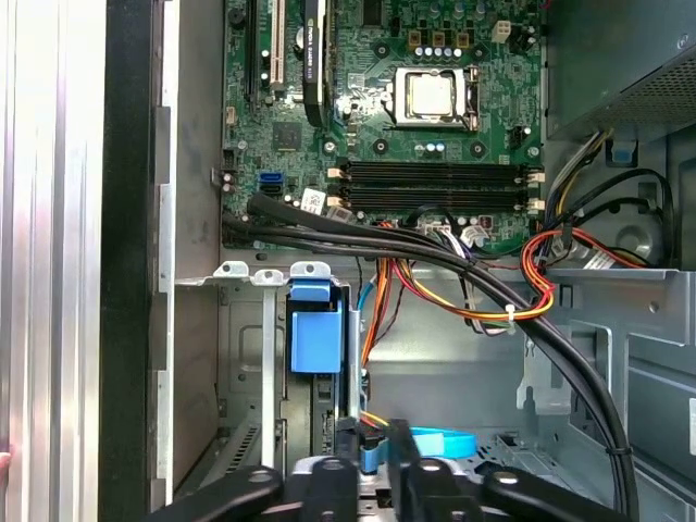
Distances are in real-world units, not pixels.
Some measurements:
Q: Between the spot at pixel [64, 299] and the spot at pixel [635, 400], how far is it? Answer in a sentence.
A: The distance is about 15.7 in.
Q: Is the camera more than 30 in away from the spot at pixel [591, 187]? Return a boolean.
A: false
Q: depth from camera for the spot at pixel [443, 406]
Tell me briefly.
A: Somewhere near 13.6 in.
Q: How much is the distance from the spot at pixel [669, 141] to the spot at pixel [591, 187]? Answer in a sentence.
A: That's roughly 3.0 in.
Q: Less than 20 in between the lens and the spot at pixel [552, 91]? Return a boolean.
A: true
